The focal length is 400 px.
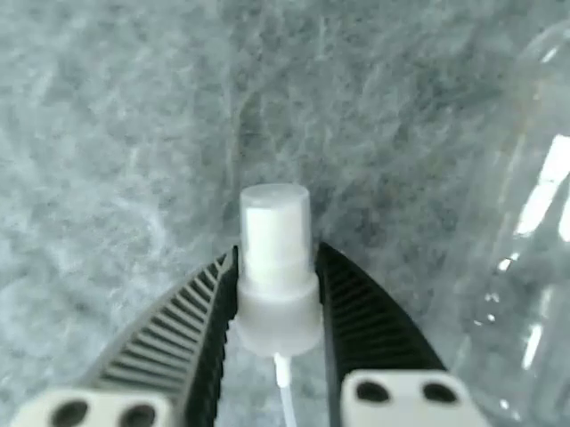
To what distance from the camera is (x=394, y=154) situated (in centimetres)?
11.8

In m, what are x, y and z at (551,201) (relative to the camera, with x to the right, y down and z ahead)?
(0.079, -0.005, 0.120)

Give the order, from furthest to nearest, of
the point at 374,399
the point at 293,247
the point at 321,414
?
the point at 321,414 → the point at 293,247 → the point at 374,399

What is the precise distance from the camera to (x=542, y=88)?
0.111m

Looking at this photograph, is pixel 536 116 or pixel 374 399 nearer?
pixel 374 399

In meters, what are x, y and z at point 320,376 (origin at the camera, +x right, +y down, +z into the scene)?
(0.013, 0.056, 0.141)

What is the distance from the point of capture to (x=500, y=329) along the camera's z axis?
0.133 metres

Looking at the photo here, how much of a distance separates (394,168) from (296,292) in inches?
1.83

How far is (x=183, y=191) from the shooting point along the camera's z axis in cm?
12.4

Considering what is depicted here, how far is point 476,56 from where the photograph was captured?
11.0 cm

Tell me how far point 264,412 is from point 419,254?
0.263 ft

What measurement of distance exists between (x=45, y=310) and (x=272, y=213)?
92mm

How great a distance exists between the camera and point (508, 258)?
125 millimetres

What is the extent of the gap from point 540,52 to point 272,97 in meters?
0.074

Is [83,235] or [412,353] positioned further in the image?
[83,235]

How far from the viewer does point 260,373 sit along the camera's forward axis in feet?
0.466

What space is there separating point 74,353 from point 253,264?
81mm

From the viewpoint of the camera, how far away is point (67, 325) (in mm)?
140

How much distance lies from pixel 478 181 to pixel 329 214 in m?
0.045

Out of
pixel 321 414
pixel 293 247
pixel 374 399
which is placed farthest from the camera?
pixel 321 414

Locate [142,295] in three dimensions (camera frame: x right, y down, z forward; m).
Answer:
(-0.047, 0.026, 0.135)

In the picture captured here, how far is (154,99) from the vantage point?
11.7 centimetres

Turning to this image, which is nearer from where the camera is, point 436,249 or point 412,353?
point 412,353
